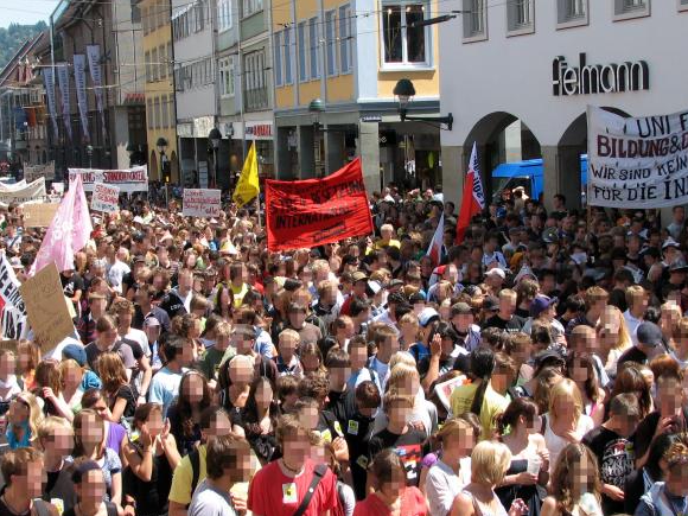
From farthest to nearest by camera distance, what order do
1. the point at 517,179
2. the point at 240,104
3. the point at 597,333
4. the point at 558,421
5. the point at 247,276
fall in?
the point at 240,104, the point at 517,179, the point at 247,276, the point at 597,333, the point at 558,421

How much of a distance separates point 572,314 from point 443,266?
336cm

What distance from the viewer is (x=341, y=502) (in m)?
6.97

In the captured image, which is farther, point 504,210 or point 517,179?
point 517,179

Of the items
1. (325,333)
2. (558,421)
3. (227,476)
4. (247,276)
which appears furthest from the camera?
(247,276)

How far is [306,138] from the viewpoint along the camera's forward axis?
1576 inches

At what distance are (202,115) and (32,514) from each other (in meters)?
50.6

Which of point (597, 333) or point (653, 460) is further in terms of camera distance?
point (597, 333)

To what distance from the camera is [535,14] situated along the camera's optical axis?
23.6m

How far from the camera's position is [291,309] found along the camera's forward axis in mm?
11783

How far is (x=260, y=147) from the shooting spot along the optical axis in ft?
158

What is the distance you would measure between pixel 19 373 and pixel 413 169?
2692 cm

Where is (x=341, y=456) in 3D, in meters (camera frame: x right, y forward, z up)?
(-0.02, 7.98, -1.26)

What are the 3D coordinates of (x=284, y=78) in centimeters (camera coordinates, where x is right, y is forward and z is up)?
(-196, 4129, 586)

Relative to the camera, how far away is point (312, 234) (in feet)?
56.4

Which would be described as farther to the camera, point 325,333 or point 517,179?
point 517,179

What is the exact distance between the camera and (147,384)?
10953 mm

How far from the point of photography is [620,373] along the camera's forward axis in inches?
320

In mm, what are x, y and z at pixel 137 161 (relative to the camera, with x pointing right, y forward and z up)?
(-12193, 74137, 5661)

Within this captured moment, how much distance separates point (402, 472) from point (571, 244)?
983 cm

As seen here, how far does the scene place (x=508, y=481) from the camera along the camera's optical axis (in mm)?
7311

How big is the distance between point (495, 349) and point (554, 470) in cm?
288

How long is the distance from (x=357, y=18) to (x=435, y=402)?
953 inches
